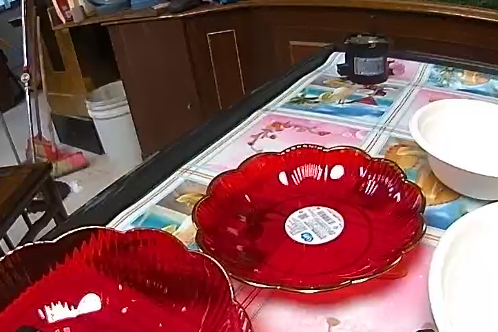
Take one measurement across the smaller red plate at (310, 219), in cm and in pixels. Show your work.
True size ≈ 15.8 cm
Edge pixels: (193, 218), (423, 218)
Size in the image = 423 − 193 = 230 px
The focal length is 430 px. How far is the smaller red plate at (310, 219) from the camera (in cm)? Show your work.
Depth = focal length × true size / size in the image = 430 × 15.8 / 230 = 29.5 cm
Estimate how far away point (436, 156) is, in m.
0.285
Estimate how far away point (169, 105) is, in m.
1.632
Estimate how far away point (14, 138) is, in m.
2.597
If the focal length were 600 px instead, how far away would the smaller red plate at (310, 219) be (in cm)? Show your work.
Depth = focal length × true size / size in the image = 600 × 15.8 / 230 = 41.2 cm
